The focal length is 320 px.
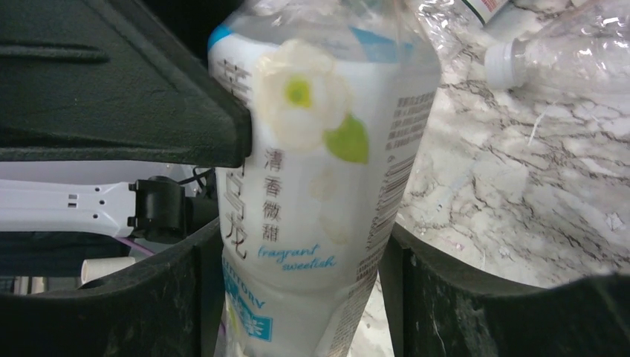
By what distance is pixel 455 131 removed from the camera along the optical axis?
0.283 metres

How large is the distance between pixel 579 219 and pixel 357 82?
9.06 inches

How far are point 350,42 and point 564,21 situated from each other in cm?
25.8

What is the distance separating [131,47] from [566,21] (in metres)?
0.290

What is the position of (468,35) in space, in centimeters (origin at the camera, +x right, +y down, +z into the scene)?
(13.5, -13.0, 28.6)

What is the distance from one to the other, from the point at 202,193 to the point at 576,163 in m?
0.531

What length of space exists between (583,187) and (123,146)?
10.50 inches

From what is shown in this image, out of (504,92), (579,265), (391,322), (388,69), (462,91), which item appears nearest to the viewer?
(388,69)

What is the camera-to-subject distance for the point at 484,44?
275mm

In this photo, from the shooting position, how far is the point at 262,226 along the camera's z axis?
0.285ft

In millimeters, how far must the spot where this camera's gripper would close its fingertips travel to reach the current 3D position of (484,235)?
178

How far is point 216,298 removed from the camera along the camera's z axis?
118mm

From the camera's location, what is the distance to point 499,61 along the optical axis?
221mm

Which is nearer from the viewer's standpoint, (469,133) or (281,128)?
(281,128)

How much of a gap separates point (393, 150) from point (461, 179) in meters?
0.220

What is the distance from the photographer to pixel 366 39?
6.6 cm

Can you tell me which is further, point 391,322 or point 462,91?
point 462,91

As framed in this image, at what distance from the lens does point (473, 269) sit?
84mm

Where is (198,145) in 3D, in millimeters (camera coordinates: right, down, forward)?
(-26, -8, 72)

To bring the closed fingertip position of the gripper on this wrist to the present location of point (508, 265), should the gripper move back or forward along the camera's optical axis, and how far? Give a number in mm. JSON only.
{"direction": "forward", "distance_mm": 92}

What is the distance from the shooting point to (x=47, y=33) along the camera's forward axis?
6.5 cm

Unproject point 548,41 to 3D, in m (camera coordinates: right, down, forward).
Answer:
(0.175, -0.106, 0.241)

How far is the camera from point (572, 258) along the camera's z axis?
21.5 cm

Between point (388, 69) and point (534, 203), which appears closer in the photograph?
point (388, 69)

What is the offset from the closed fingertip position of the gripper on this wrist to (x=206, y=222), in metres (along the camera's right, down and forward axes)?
(-0.161, 0.044, 0.337)

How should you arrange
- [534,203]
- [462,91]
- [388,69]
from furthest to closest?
[462,91] > [534,203] > [388,69]

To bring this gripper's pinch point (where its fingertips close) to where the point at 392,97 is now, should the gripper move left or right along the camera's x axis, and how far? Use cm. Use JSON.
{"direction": "right", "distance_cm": 2.3}
